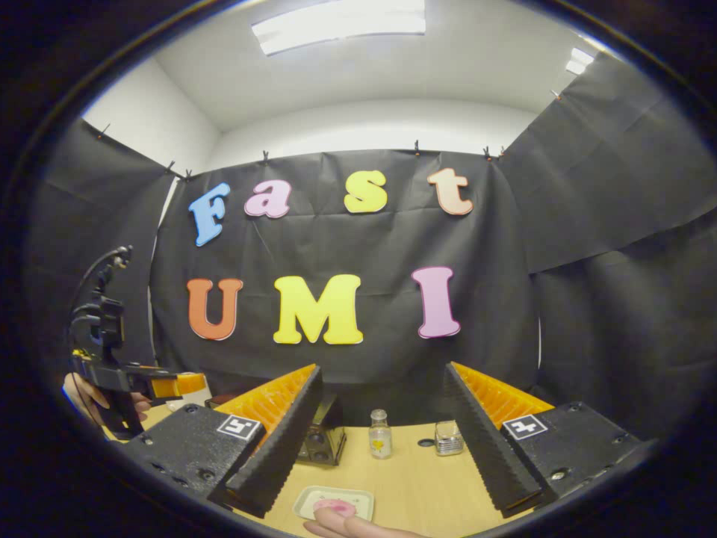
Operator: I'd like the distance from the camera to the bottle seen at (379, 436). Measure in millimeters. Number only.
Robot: 463
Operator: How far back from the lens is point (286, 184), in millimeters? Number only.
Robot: 1052
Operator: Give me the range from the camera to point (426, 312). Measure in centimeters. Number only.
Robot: 85.6
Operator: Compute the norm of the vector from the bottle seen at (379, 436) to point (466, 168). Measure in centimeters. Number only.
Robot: 129.5
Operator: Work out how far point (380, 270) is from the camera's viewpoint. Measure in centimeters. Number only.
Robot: 92.1
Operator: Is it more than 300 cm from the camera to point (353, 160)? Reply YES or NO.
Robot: NO.
